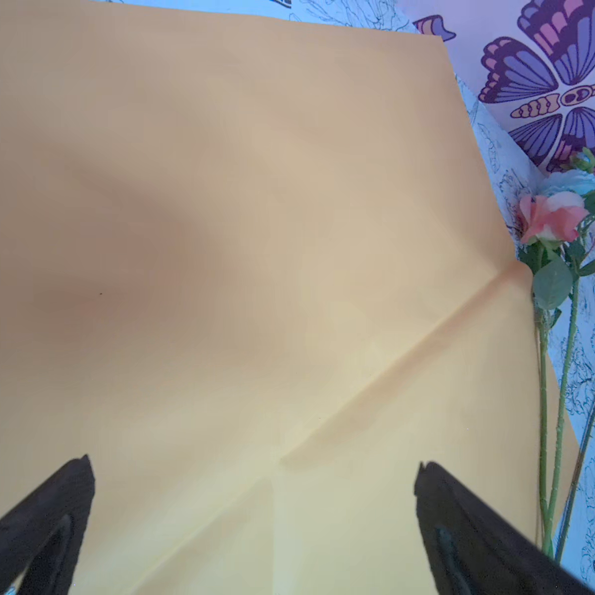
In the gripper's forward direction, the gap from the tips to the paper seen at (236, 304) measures 128mm.
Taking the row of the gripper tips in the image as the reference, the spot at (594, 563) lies below it.
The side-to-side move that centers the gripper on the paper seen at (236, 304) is 8mm left.
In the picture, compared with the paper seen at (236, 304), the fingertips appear lower.
